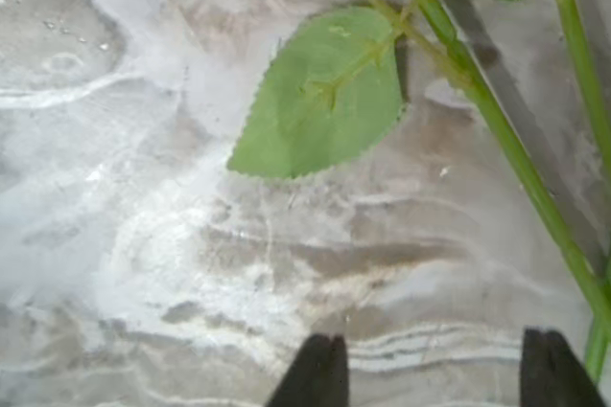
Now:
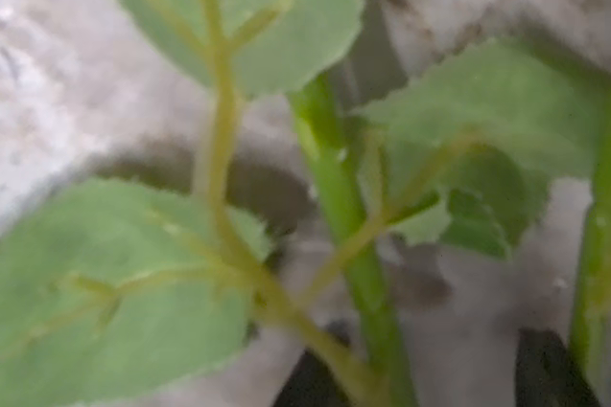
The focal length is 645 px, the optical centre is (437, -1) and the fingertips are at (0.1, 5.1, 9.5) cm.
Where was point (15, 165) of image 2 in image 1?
[262, 30]
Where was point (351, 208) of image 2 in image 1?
out of view
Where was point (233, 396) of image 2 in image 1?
[395, 145]
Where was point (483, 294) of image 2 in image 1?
[518, 50]
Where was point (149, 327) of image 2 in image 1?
[352, 107]
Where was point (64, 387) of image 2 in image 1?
[321, 149]
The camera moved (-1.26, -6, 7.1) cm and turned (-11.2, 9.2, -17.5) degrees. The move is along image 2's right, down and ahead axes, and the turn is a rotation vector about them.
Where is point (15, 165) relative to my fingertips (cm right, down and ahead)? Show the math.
In image 1: (262, 30)
Lens distortion: small
Without the rotation = (262, 30) rotated by (11.2, -9.2, 17.5) degrees = (160, -172)
Parallax in y = -172 - 165 = -337 px
Pixels from centre = -172 - (-1) = -171 px
Depth = (focal length * move down - pixels from centre * move ahead) / parallax = (645 * (-6) - (-171) * 7.1) / (-337) = (-3870 - (-1214.1)) / (-337) = -2655.9 / (-337) = 7.9 cm
Right of the camera = (x - centre x) * depth / focal length = (15 - 437) * 7.9 / 645 = -5.2 cm
Down from the camera = (y - centre y) * depth / focal length = (165 - (-1)) * 7.9 / 645 = 2.0 cm
From the fingertips = (right, down, depth) - fingertips = (-5.2, 2.0, 7.9) - (0.1, 5.1, 9.5) = (-5.3, -3.1, -1.6) cm
Is that point where the fingertips would close? no
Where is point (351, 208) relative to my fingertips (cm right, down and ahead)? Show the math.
In image 1: out of view, so can't triangulate
Depth ~ 8.1 cm
Right of the camera ~ -1.1 cm
Down from the camera ~ 2.4 cm
From the fingertips = (right, down, depth) - fingertips = (-1.1, 2.4, 8.1) - (0.1, 5.1, 9.5) = (-1.2, -2.7, -1.4) cm
Is that point where the fingertips would close? no
